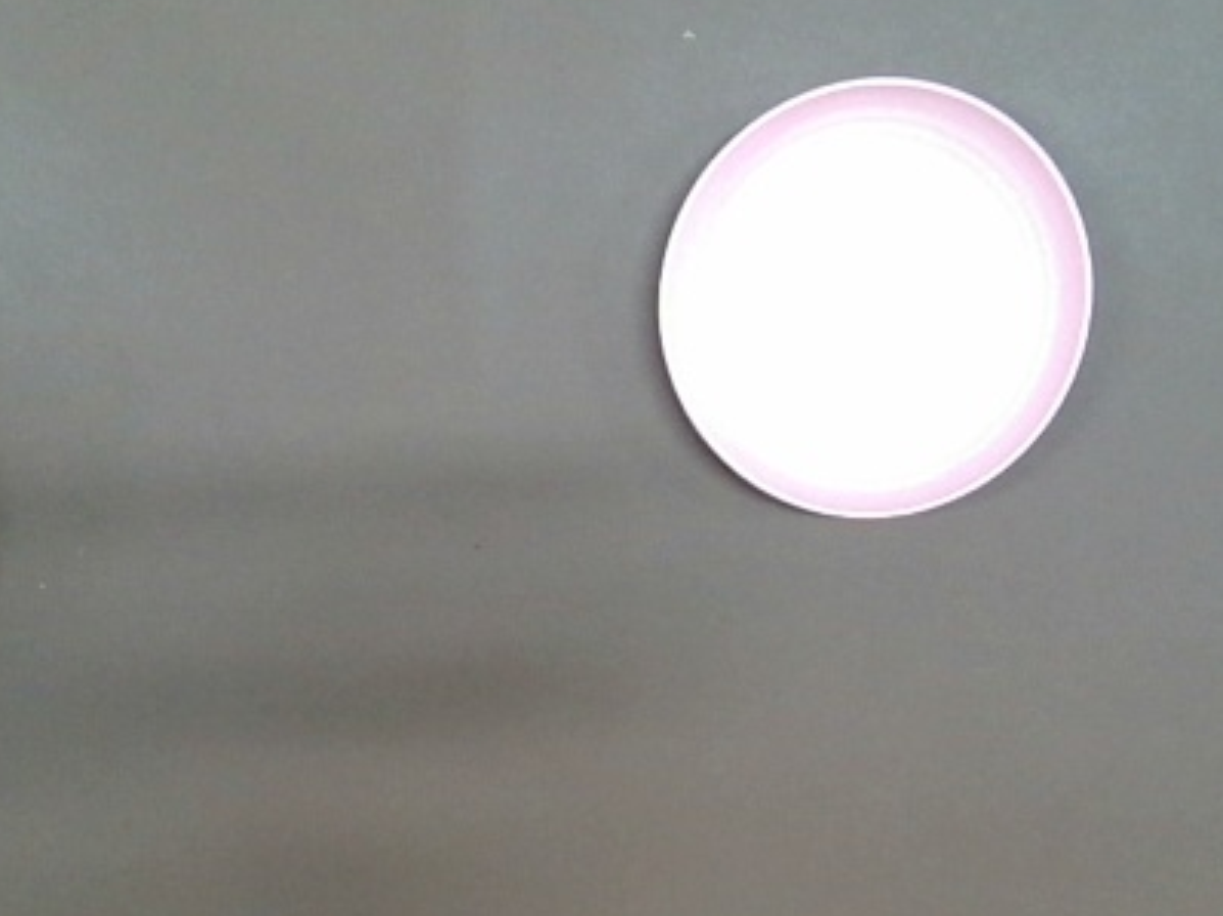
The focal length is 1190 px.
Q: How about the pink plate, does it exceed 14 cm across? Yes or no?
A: yes
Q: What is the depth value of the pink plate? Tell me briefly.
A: Estimated at 55.4 cm.
